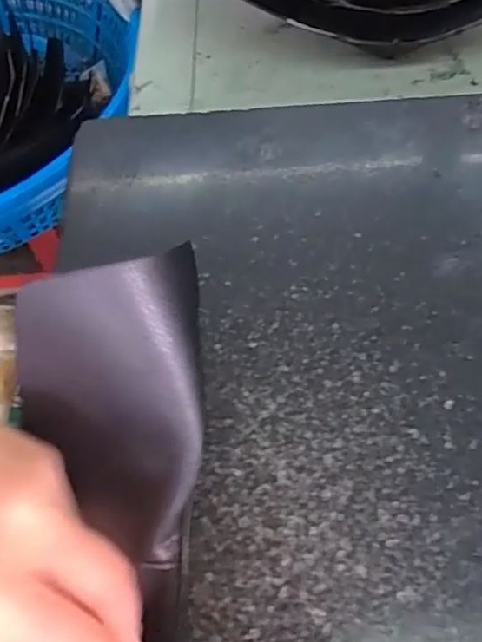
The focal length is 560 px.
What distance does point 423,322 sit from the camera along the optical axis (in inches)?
10.78

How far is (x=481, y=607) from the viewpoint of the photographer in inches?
8.60

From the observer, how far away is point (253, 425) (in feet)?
0.841

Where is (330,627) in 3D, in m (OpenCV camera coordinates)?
(0.035, 0.112, 0.220)

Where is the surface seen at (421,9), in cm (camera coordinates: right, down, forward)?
(13.3, -23.1, 38.4)

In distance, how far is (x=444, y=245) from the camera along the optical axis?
295 mm

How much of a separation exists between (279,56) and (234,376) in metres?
0.276

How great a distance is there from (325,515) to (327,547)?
1.2 centimetres

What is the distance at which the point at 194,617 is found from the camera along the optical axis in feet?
0.740

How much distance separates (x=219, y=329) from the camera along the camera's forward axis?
27.9 centimetres

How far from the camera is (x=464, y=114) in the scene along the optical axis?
13.20 inches

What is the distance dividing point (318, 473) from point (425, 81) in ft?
1.004

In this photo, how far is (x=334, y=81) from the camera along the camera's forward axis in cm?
39.9

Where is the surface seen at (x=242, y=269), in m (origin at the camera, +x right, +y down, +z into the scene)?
(0.002, -0.029, 0.294)

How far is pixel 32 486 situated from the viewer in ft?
0.561
